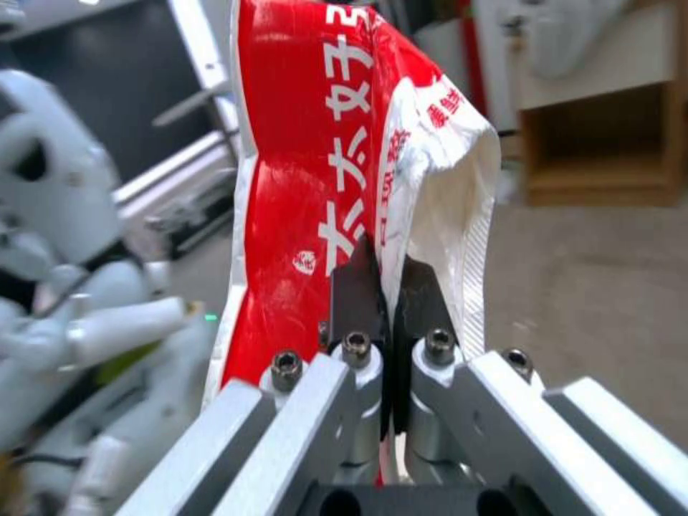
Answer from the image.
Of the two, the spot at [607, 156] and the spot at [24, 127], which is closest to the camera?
The spot at [24, 127]

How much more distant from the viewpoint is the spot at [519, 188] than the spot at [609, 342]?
Approximately 22.6 inches

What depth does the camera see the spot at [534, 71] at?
Approximately 40.9 inches

